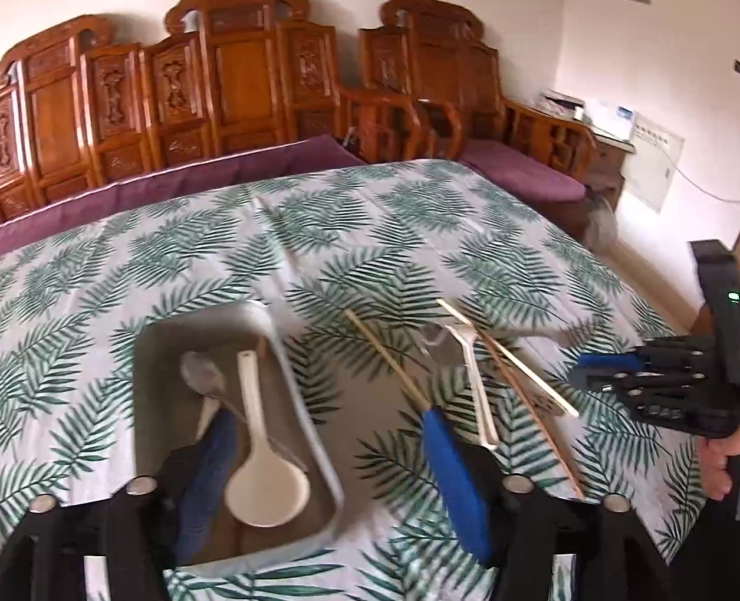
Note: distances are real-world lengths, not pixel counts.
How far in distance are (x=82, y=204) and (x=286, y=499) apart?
1.116 m

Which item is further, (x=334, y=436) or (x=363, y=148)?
(x=363, y=148)

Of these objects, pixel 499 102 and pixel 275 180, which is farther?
pixel 499 102

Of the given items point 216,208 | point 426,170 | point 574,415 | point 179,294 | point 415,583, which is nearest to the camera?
point 415,583

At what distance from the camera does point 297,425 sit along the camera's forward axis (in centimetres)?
26.9

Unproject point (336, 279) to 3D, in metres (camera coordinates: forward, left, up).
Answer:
(0.421, 0.039, 0.024)

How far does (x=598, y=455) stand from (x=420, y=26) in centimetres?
156.2

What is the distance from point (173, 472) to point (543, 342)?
381 mm

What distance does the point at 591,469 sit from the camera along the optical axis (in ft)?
0.827

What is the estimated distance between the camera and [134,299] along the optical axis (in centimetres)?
36.8

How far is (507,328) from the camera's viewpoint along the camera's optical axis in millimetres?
382

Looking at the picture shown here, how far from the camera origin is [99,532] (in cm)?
5.2

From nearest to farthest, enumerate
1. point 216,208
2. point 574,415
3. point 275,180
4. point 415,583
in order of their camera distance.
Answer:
point 415,583 < point 574,415 < point 216,208 < point 275,180

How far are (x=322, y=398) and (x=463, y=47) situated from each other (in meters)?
1.624

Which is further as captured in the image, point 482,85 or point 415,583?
point 482,85

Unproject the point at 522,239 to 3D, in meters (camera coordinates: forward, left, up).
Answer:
(0.547, -0.248, 0.100)

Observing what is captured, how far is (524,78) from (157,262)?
1932 millimetres

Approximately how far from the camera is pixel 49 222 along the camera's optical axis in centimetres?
75.0

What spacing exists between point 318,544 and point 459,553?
0.328 ft

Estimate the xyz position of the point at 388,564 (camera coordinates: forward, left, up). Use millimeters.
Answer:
(193, -17, -172)

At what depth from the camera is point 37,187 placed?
2.717 feet

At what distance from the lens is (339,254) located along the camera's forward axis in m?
0.463

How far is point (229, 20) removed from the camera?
0.908 m
